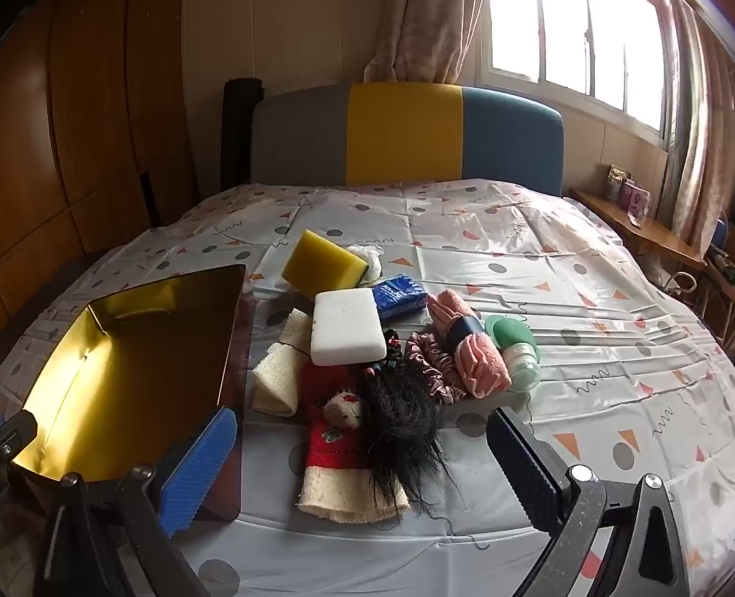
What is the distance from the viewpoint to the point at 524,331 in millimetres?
275

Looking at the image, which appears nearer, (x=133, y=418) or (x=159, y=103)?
(x=133, y=418)

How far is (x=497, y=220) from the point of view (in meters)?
0.57

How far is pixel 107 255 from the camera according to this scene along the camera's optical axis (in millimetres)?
577

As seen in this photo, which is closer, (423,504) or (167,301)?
(423,504)

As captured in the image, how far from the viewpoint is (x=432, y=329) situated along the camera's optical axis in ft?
1.06

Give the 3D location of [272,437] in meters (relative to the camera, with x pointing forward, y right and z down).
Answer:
(0.209, -0.074, 0.108)

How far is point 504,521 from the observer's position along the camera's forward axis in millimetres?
151

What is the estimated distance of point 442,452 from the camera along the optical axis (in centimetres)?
20.5

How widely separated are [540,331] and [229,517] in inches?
14.49

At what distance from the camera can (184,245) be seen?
1.748 ft

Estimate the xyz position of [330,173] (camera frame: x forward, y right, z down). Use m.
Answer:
(0.954, -0.123, -0.426)

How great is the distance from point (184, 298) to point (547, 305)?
48.6 cm

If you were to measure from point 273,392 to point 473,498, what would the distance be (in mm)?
170

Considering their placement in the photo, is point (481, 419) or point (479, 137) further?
point (479, 137)

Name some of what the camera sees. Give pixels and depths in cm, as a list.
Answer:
- headboard (402, 135): 86.8 cm

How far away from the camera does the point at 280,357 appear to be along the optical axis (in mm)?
244

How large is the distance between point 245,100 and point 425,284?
1123mm
